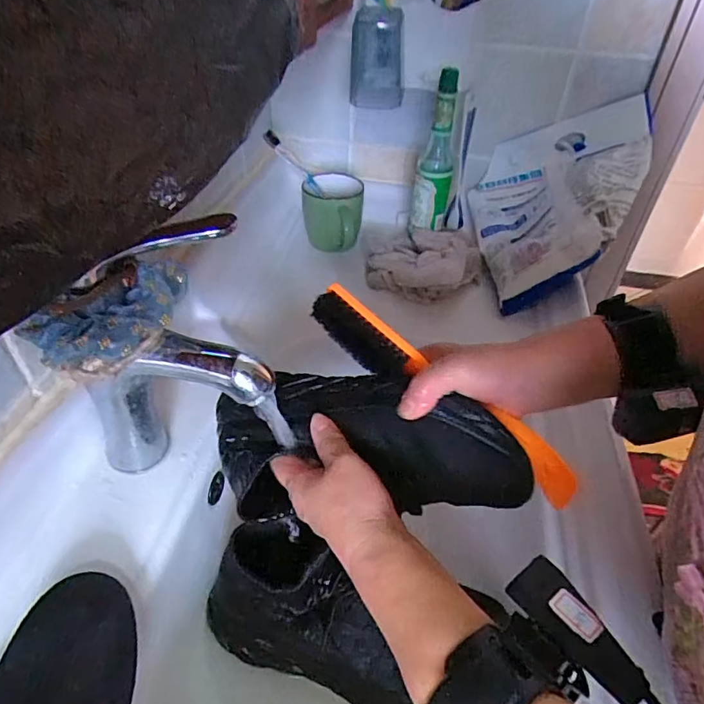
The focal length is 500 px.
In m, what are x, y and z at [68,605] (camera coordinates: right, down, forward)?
(-0.180, 0.161, 0.319)

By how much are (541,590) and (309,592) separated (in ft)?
0.619

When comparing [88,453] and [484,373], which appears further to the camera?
[88,453]

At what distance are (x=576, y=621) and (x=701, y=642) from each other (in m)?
0.077

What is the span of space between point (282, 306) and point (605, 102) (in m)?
0.518

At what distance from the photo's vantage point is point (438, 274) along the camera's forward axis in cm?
61.4

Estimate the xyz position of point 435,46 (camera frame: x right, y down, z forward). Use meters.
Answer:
(0.106, -0.389, 0.633)

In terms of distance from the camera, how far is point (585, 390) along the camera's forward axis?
0.360 metres

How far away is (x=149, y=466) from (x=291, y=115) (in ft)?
1.800

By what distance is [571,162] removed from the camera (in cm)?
72.7

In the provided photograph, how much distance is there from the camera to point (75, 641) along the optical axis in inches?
12.29

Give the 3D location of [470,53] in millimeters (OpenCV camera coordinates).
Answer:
(159, -400, 665)

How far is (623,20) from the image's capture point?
0.631m

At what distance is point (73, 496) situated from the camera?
39.8 centimetres

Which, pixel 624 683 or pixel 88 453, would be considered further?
pixel 88 453

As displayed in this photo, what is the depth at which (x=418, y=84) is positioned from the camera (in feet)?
2.054

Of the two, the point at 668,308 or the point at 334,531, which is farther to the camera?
the point at 668,308

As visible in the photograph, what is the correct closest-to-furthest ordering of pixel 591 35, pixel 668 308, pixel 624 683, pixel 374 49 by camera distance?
pixel 624 683
pixel 668 308
pixel 374 49
pixel 591 35

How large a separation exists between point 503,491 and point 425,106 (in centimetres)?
54.0

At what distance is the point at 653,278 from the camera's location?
217.1 cm

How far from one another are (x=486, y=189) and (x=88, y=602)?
27.96 inches

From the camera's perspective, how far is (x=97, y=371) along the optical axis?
1.048ft

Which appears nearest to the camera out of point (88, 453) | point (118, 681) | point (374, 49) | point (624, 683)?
point (624, 683)
